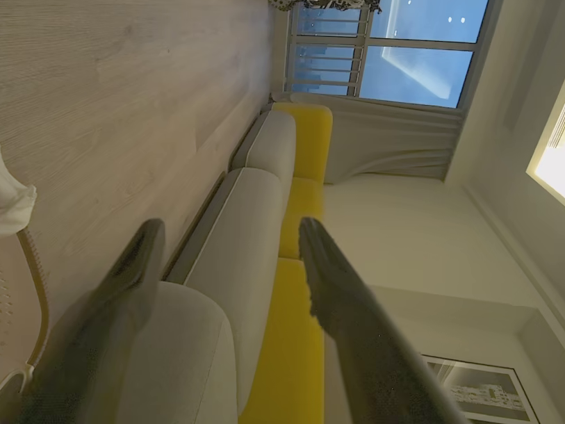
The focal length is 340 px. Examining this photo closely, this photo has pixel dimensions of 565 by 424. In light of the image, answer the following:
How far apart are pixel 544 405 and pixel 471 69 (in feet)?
10.279

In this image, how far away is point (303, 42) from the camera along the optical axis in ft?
11.930

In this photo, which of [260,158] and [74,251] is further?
[260,158]

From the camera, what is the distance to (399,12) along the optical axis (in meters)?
3.505

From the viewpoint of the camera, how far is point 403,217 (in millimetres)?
3459

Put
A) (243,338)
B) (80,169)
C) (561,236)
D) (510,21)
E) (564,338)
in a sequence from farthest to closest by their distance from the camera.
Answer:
(510,21), (561,236), (564,338), (243,338), (80,169)

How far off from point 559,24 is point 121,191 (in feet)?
13.234

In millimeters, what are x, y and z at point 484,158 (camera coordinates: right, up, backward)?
(2248, 614, -4035)

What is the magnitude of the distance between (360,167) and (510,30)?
1938 mm

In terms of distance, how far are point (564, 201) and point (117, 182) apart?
3.305 metres

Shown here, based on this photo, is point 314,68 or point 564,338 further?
point 314,68

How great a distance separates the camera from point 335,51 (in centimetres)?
368.6

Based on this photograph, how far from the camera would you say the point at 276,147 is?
2.147 metres

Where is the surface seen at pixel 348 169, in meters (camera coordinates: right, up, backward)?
(0.718, 0.483, -3.871)

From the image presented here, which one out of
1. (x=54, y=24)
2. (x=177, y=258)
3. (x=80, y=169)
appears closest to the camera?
(x=54, y=24)

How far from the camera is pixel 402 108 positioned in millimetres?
3762

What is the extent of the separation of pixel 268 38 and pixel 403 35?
5.191 feet

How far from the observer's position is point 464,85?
3.879 m

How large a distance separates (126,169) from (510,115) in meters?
4.056

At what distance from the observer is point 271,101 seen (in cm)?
362.3

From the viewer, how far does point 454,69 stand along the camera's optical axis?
381.1 cm

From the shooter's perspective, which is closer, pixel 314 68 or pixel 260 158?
pixel 260 158

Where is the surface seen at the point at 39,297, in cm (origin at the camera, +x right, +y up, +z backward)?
(-30.7, -11.0, -39.9)
